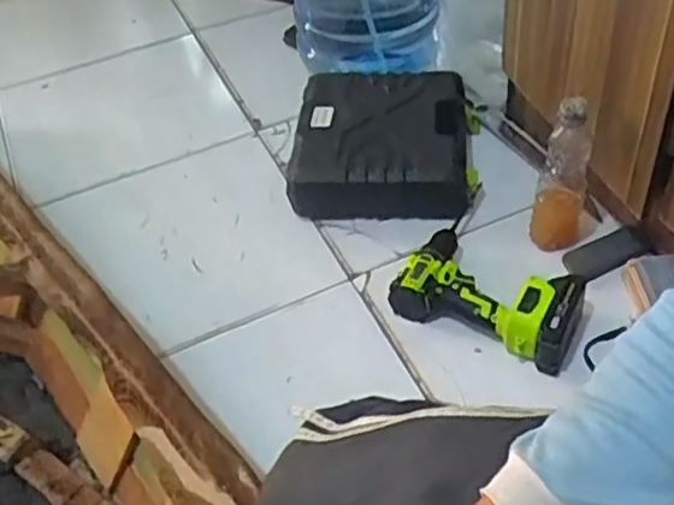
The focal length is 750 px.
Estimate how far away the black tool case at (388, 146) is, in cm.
116.6
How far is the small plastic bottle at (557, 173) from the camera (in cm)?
99.0
